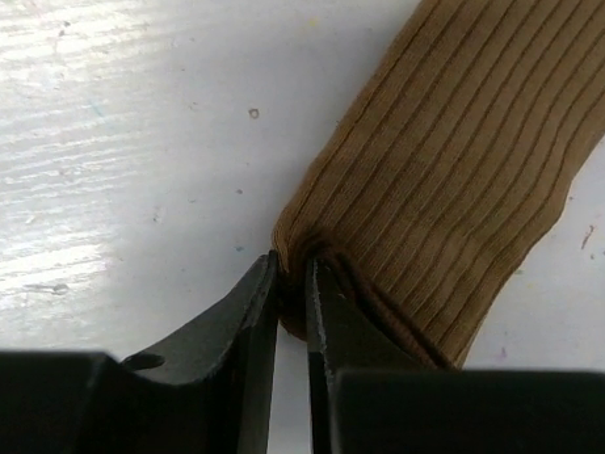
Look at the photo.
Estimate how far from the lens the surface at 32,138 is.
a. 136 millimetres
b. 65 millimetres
a
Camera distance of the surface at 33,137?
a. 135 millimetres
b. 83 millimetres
a
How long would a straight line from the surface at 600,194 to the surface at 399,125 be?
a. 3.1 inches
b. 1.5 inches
a
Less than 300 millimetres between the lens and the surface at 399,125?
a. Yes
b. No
a
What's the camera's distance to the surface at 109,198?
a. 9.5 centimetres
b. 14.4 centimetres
b
